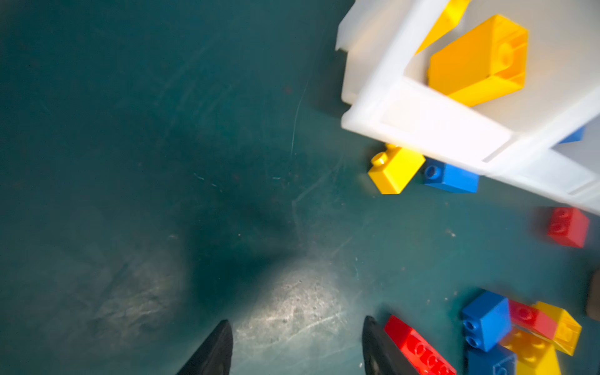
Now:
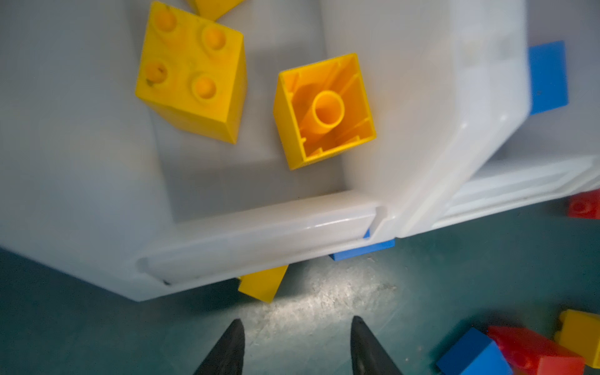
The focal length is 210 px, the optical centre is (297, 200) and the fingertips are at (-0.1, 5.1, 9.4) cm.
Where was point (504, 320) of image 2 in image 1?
[505, 293]
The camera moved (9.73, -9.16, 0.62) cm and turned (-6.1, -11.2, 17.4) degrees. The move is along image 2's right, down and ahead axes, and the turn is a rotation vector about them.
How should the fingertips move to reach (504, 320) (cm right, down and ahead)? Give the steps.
Match in image 1: (505, 293)
Lens distortion: small
With the camera's turn undone = (505, 293) rotated by (6.1, 11.2, -17.4) degrees = (620, 201)
Disparity in y = 201 - 320 = -119 px
Pixels from centre = 201 - 200 = 1 px
Depth = (focal length · move down - pixels from centre · move ahead) / disparity = (210 · (-9.16) - 1 · 0.62) / (-119) = (-1923.6 - 0.62) / (-119) = -1924.22 / (-119) = 16.2 cm
Right of the camera ≈ 16.1 cm
Down from the camera ≈ 8.6 cm
From the fingertips = (right, down, depth) - fingertips = (16.1, 8.6, 16.2) - (-0.1, 5.1, 9.4) = (16.2, 3.5, 6.8) cm
Would closing now pinch that exact spot? no
